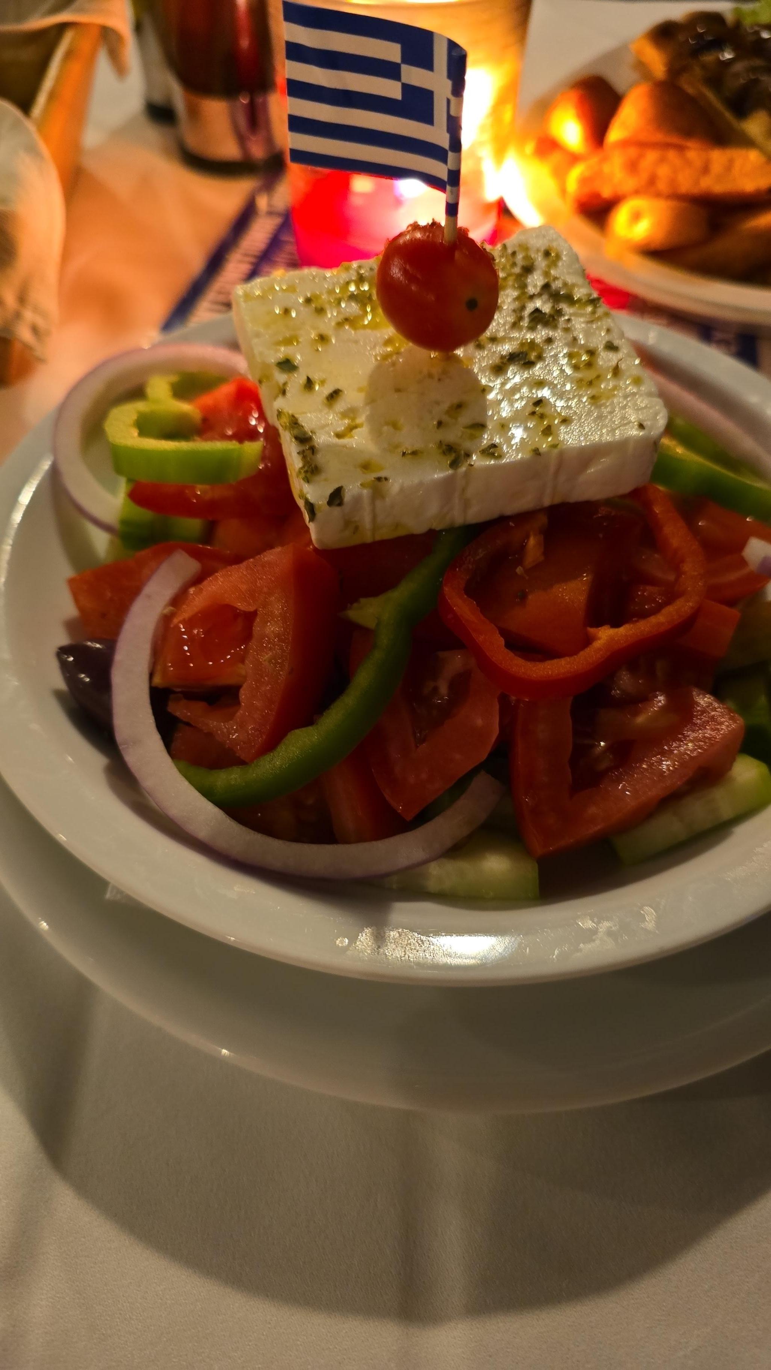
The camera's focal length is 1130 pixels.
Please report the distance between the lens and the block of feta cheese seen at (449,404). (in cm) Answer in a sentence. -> The z-distance from the camera to the block of feta cheese seen at (449,404) is 27.4 cm.
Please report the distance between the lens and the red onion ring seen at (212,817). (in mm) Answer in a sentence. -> The distance from the camera to the red onion ring seen at (212,817) is 249 mm.
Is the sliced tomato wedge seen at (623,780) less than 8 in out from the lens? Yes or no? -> No.
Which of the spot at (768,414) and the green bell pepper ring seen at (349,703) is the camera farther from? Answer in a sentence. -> Out of the spot at (768,414) and the green bell pepper ring seen at (349,703), the one further from the camera is the spot at (768,414).
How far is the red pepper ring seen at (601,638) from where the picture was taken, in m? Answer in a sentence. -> Seen from the camera, the red pepper ring seen at (601,638) lies at a depth of 0.256 m.
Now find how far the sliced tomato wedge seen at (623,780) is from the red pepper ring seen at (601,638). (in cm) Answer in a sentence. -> A string stretched from the red pepper ring seen at (601,638) to the sliced tomato wedge seen at (623,780) would measure 3.2 cm.
